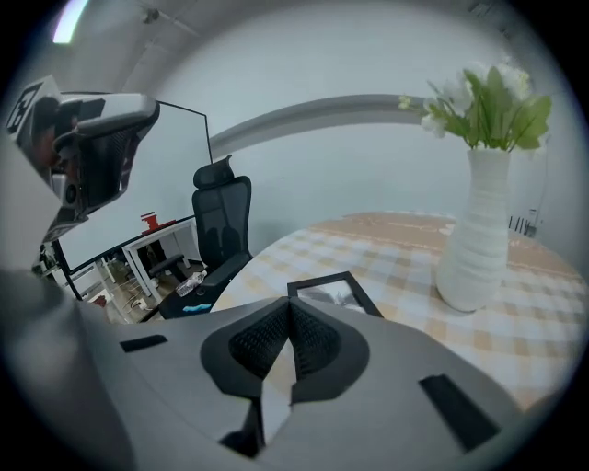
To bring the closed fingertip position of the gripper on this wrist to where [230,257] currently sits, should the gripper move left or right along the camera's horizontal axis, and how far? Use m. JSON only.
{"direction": "left", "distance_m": 0.382}

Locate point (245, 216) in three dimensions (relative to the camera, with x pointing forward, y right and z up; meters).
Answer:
(0.753, -0.267, 0.083)

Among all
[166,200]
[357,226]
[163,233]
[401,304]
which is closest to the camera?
[401,304]

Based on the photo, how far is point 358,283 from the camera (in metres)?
0.21

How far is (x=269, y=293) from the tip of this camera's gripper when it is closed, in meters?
0.14

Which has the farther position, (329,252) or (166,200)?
(166,200)

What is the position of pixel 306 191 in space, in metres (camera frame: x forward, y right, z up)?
(1.122, 0.107, 0.328)

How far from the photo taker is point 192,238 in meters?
1.76

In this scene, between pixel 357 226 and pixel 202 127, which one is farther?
pixel 202 127

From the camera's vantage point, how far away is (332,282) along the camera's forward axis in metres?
0.23

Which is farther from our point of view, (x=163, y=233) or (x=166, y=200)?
(x=163, y=233)

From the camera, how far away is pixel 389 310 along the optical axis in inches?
5.94

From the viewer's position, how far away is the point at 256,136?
1054mm

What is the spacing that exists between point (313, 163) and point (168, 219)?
1.13 m

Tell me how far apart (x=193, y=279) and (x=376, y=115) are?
1689 millimetres

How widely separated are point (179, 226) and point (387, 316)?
1.89 meters

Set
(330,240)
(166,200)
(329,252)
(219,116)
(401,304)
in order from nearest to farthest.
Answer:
(401,304) → (329,252) → (330,240) → (166,200) → (219,116)

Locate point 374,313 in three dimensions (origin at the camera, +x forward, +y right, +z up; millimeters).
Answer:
(148, 103, -105)

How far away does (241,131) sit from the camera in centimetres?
104.0

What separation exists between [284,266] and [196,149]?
1.23m

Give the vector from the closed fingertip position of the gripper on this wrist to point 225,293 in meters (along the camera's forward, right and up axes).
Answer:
(0.137, -0.124, -0.070)

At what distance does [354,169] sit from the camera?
3.115 feet

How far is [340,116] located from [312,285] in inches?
45.85

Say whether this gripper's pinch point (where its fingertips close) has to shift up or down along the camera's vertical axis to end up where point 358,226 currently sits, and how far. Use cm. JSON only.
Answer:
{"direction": "up", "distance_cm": 6.9}

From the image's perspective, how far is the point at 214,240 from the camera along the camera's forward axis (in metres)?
0.84

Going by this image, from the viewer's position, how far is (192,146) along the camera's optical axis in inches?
33.93

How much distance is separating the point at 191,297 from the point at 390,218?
1.06m
